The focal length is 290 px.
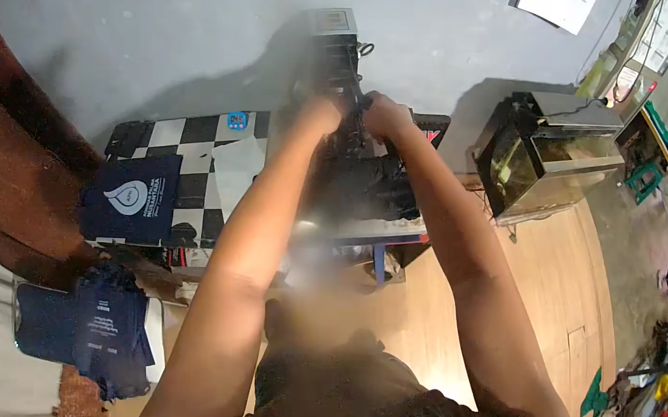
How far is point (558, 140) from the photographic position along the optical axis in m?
1.017

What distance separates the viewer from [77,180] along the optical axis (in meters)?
0.831

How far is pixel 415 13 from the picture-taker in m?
0.730

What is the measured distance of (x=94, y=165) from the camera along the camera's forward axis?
2.876 feet

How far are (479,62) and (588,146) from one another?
2.452 ft

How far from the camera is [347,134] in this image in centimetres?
60.8

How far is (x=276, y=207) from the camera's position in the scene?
0.369 metres

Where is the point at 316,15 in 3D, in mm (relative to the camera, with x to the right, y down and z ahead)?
(-41, -516, 660)

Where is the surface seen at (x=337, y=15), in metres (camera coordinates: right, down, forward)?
(0.016, -0.524, 0.674)

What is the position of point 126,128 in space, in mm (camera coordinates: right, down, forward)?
(-844, -307, 937)

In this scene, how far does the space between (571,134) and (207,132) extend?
1.567 meters

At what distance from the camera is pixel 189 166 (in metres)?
0.881

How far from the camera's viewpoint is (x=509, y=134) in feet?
3.958

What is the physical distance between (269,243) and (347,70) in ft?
1.638

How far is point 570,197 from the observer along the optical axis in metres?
1.275
